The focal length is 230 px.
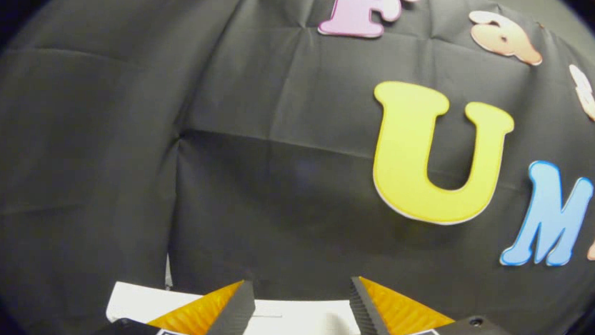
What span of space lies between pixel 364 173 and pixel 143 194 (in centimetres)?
58.4

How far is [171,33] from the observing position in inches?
19.40

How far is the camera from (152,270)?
1.776 ft

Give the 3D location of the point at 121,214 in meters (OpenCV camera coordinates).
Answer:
(-0.475, 0.134, 0.466)

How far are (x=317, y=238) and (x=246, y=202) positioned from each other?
206mm

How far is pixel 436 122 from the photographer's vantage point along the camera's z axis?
44.1 centimetres

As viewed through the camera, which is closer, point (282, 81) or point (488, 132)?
point (488, 132)

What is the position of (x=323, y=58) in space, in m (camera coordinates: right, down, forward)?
(0.067, -0.340, 0.555)

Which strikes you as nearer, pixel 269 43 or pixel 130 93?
pixel 130 93

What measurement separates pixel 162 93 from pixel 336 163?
0.528 meters

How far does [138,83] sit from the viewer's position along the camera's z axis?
0.460 metres

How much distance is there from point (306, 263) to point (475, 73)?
2.342 feet

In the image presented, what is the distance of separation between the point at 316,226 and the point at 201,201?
33.7 centimetres

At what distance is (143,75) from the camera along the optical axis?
1.537ft

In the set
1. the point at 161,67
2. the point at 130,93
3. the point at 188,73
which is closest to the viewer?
the point at 130,93

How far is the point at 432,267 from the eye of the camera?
415 millimetres

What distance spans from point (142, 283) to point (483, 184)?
3.223 ft

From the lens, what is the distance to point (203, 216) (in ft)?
1.972

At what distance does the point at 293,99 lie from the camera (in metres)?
0.560

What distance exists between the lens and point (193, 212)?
23.99 inches

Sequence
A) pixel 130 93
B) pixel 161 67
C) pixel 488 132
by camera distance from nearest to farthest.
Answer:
pixel 488 132
pixel 130 93
pixel 161 67

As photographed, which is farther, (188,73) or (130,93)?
(188,73)

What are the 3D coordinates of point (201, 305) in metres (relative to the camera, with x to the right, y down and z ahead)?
(-0.054, 0.084, 0.095)
